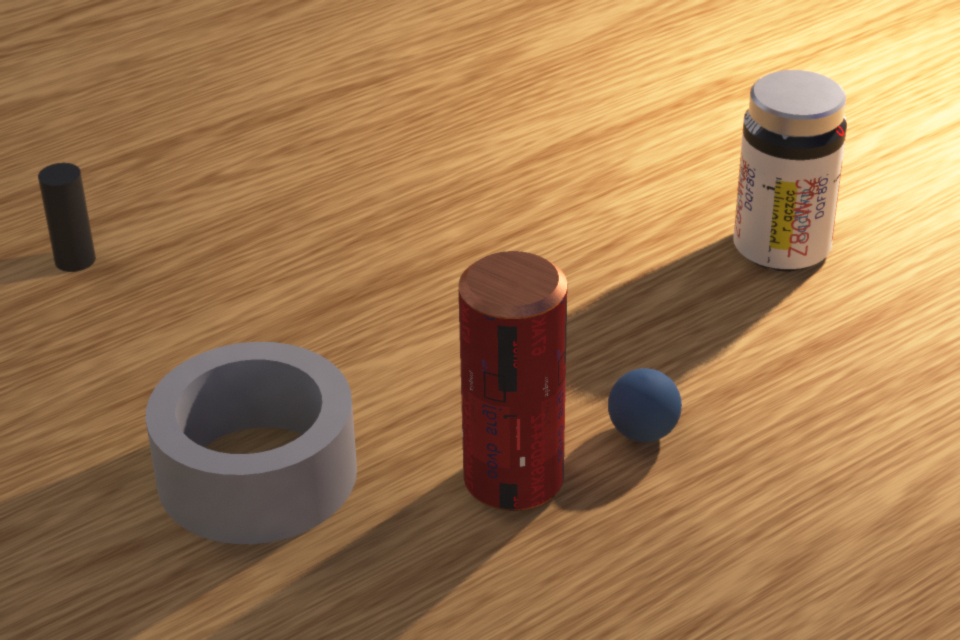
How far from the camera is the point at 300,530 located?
0.93 meters

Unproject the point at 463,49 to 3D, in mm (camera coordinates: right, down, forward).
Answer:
(-12, -199, 1329)

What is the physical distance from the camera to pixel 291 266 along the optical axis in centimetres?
111.6

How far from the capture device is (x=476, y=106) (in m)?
1.26

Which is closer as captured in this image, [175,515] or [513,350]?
[513,350]

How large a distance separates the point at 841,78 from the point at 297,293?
1.460 feet

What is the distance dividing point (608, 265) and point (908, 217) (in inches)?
7.85

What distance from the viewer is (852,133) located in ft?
4.03

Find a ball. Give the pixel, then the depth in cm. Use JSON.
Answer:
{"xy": [644, 405], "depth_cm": 95.5}

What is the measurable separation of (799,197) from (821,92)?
62 mm

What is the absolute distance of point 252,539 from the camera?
0.92 metres

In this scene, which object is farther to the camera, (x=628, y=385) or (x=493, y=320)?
(x=628, y=385)

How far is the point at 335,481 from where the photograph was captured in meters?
0.93

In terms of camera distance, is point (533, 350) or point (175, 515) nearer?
point (533, 350)

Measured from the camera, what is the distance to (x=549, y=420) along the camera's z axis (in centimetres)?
90.6

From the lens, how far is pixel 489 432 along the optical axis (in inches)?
35.66

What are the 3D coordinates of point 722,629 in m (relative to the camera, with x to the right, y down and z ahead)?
(0.117, 0.150, 0.873)
